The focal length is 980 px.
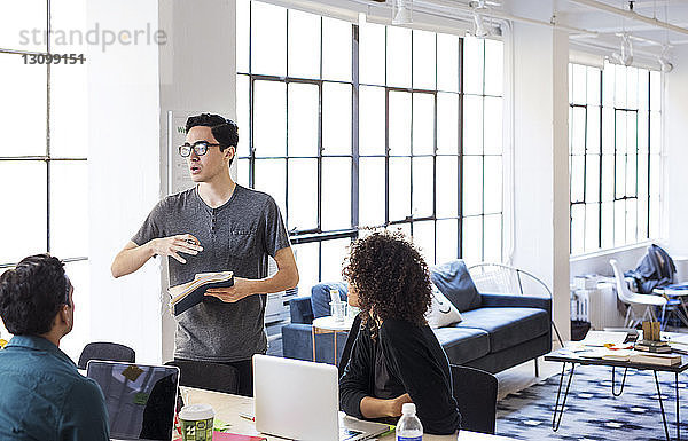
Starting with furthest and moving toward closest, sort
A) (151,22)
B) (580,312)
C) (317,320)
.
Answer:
(580,312)
(317,320)
(151,22)

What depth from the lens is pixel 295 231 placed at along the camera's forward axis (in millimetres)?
7289

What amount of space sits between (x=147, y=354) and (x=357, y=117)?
11.1 ft

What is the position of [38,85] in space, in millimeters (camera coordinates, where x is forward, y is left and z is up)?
(5234, 1638, 725)

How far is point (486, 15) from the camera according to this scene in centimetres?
834

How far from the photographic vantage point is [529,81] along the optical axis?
382 inches

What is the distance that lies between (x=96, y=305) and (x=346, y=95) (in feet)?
10.7

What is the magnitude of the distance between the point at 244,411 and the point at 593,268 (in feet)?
29.4

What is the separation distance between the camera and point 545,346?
849 centimetres

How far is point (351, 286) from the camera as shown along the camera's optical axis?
3.50 m

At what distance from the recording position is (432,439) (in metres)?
3.21

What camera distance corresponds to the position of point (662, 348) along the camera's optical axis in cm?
673

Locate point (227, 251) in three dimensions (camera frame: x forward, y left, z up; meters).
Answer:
(4.06, 0.48, -0.13)

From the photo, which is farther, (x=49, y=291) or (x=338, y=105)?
(x=338, y=105)

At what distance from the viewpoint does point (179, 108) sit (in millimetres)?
5320

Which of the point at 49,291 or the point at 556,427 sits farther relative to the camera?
the point at 556,427

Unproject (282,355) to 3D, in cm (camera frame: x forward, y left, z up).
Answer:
(691, 43, -96)

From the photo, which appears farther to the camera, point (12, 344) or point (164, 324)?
point (164, 324)

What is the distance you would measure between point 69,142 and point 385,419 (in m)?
2.80

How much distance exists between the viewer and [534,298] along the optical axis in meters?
8.73

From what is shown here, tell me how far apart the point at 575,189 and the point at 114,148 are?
7.77 metres

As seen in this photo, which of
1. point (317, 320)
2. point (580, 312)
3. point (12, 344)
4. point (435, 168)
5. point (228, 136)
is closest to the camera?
point (12, 344)

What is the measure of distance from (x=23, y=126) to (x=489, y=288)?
5.63m
